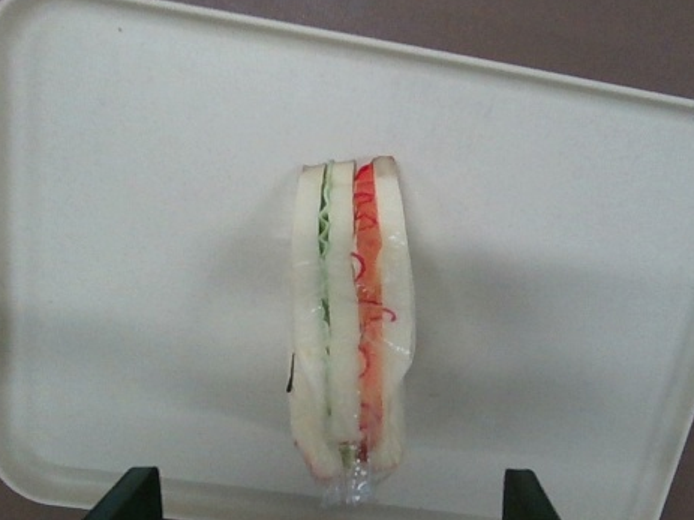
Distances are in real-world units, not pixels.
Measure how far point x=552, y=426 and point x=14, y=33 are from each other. about 0.336 m
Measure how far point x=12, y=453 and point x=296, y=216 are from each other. about 0.215 m
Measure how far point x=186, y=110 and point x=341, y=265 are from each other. about 0.115 m
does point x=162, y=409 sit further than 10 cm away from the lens yes
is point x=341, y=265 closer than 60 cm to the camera yes
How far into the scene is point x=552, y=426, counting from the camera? about 0.319 m
